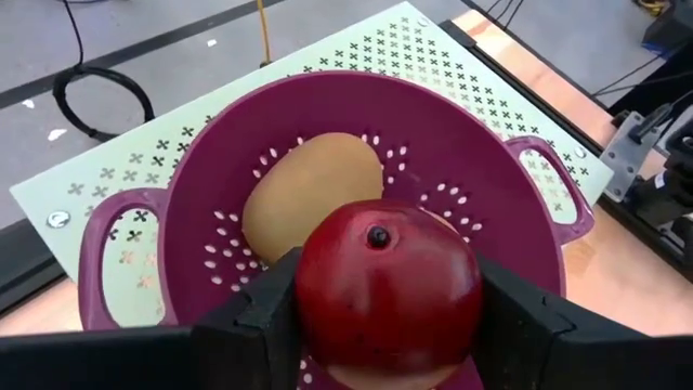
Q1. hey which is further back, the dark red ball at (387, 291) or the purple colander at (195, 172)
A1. the purple colander

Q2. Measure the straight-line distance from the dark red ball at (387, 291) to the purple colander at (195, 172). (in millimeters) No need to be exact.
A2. about 89 millimetres

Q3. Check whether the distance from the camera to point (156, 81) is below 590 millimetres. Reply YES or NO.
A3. NO

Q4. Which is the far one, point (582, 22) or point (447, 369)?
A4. point (582, 22)

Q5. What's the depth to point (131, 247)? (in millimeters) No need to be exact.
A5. about 170 millimetres

